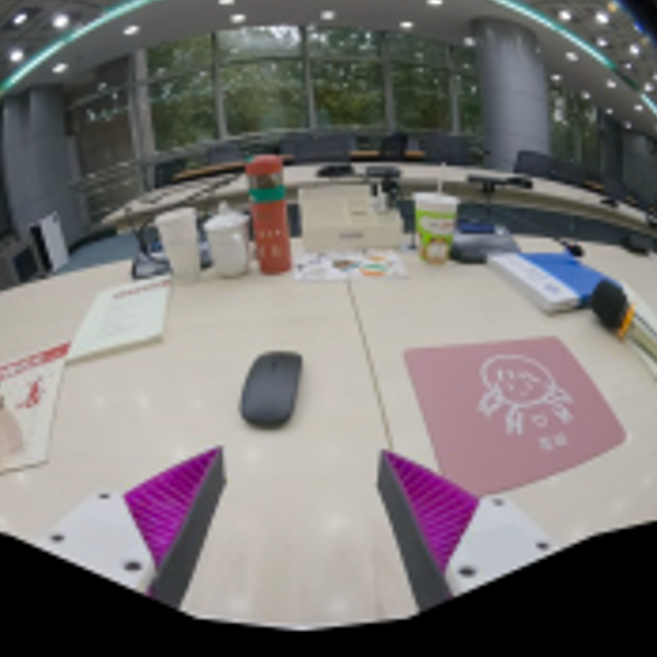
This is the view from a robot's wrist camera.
nearer to lens (the surface at 364,307 / the surface at 228,213) = surface at 364,307
the surface at 300,152 z-depth (mm) = 2780
more remote of the surface at 477,118 and the surface at 232,360 = surface at 477,118
the surface at 266,202 depth from viewpoint (mm) = 548
lens-to-surface at 190,405 distance (mm) = 338
est. distance the surface at 228,213 to the surface at 190,405 (mm) = 392
straight-line distance the surface at 477,118 to the surface at 266,202 (mm) = 6223
